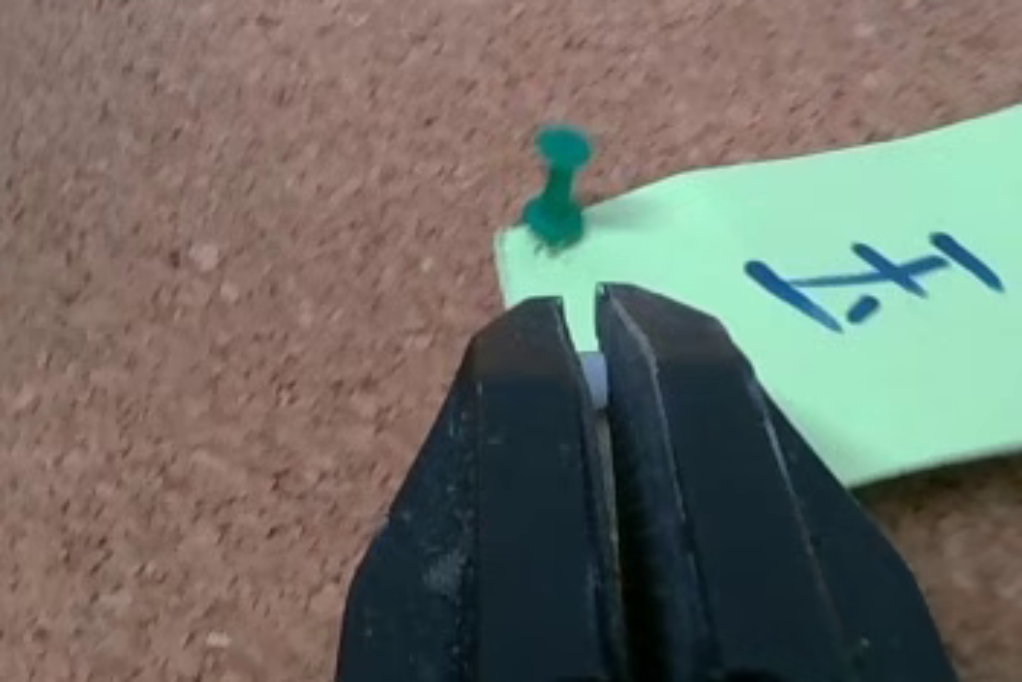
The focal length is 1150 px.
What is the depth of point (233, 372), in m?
0.13
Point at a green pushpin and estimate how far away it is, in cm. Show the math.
Location: (558, 187)
Endpoints: (549, 247), (562, 126)
Apparent span = √((562 - 549)² + (247 - 126)²) = 122 px
Real span ≈ 1.5 cm
Depth = focal length × real span / apparent span = 1150 × 1.5 / 122 = 14.1 cm
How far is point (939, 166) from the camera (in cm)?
13.6
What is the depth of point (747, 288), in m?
0.12
